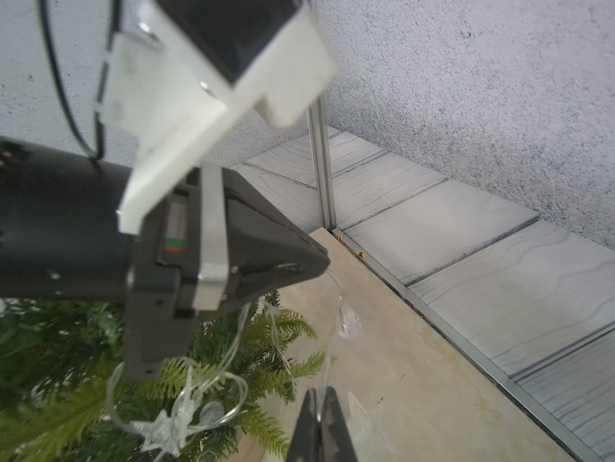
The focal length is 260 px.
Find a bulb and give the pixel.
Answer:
[347, 322]

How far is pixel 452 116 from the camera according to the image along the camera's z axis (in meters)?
0.365

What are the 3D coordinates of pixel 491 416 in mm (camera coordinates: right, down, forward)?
(224, 209, 289)

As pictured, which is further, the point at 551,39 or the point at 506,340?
the point at 506,340

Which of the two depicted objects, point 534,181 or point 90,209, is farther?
point 534,181

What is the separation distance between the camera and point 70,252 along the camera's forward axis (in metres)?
0.082

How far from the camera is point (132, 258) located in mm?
86

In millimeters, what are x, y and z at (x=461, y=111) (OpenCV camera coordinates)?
(211, -151, 349)

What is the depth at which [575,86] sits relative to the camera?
0.237m

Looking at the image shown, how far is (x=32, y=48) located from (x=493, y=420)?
2.279ft

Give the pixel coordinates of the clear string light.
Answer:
(163, 432)

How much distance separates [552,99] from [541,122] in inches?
0.88

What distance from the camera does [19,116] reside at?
1.186ft

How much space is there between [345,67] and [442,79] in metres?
0.193

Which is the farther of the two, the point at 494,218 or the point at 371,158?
the point at 371,158

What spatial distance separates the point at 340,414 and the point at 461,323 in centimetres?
37.2

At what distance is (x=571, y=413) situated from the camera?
26.7 cm

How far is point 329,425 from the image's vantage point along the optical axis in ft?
0.234

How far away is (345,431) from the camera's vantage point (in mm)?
68
